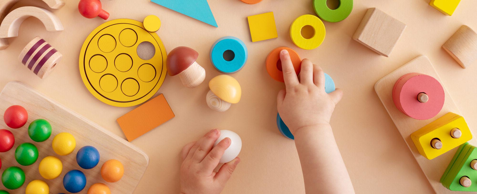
Input: Can the hand, opened 0.1 metres, get around the wooden cube at <379, 31>?
Output: Yes
Input: Length of the straight line joining the orange rectangular block at <145, 117> and the green wooden block at <457, 165>?
Output: 0.429 metres or so.
Input: What's the distance from my viewpoint to the wooden cube at <379, 31>?
Output: The wooden cube at <379, 31> sits about 0.407 metres away.
